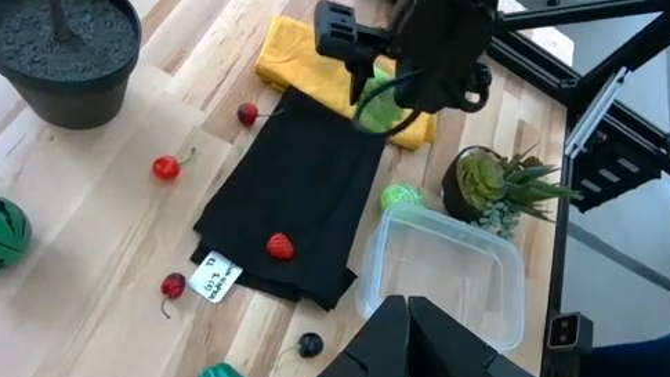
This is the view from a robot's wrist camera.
point-to-point distance the red berry at (279,246)–the black cloth at (294,189):
0.077 metres.
gripper opening for the white tag:
0.036 metres.
